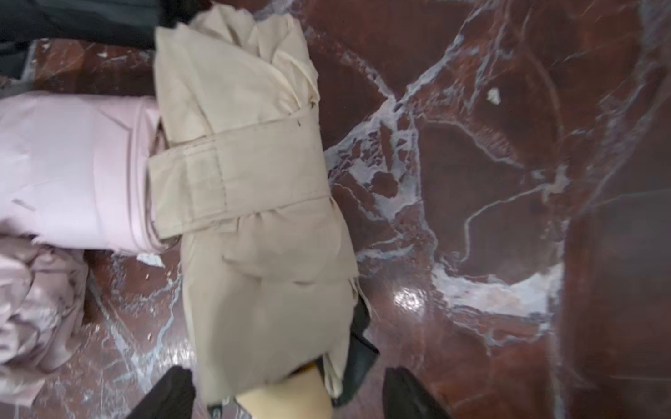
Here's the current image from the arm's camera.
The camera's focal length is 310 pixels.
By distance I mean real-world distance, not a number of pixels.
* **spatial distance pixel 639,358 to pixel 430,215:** 12 cm
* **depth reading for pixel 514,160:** 17 cm
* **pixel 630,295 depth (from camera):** 18 cm
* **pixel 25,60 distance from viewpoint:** 15 cm
